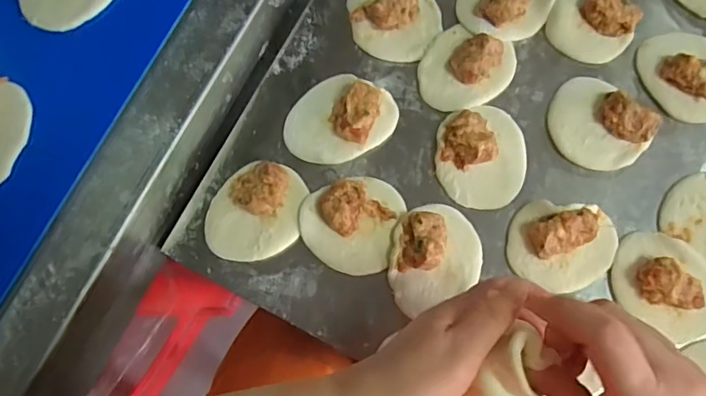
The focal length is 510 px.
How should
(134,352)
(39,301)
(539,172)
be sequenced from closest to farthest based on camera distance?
(39,301) → (539,172) → (134,352)

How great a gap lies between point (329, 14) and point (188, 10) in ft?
0.445

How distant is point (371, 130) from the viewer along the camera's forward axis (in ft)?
1.542

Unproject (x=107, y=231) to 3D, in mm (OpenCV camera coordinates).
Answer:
(-202, 27, 416)

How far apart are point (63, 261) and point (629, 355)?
40.5 centimetres

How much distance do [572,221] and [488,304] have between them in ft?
0.598

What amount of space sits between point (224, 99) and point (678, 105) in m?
0.424

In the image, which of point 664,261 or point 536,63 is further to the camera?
point 536,63

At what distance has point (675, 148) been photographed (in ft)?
1.532

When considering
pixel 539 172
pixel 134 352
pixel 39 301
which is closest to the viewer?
pixel 39 301

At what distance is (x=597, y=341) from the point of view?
23.8cm

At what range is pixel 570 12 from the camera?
485 mm

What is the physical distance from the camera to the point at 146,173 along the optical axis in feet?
1.393

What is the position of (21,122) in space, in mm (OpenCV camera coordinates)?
(-280, -64, 426)

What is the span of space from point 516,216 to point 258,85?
27.7 centimetres

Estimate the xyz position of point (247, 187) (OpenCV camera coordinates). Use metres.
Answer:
(-0.093, -0.009, 0.444)

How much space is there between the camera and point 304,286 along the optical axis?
445 mm

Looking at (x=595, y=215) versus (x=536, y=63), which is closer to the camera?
(x=595, y=215)

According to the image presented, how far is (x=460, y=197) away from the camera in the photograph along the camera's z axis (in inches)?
18.05

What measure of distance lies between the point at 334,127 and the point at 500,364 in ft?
0.870

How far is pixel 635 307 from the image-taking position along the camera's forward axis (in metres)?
0.430

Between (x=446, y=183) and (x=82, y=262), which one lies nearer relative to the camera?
(x=82, y=262)

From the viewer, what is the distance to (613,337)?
23.6 cm
